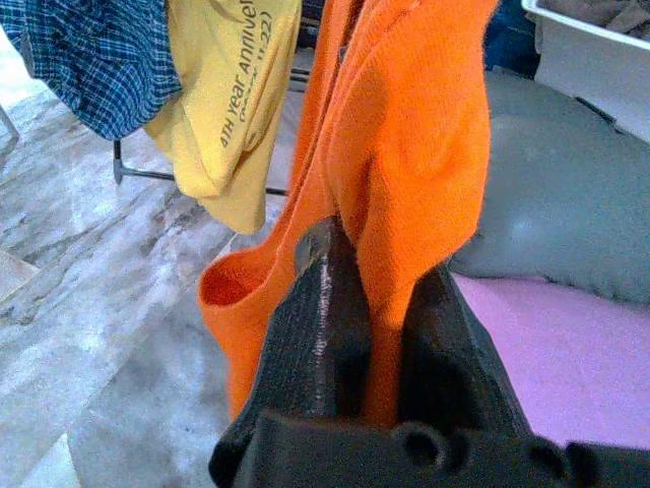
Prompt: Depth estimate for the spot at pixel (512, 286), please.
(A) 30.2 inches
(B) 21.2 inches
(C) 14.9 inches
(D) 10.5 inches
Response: B

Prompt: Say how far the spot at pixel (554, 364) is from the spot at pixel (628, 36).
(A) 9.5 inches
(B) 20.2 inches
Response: B

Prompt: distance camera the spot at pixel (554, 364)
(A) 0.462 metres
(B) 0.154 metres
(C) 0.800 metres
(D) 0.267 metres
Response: A

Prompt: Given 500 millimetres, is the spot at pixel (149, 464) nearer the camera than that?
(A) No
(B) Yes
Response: A

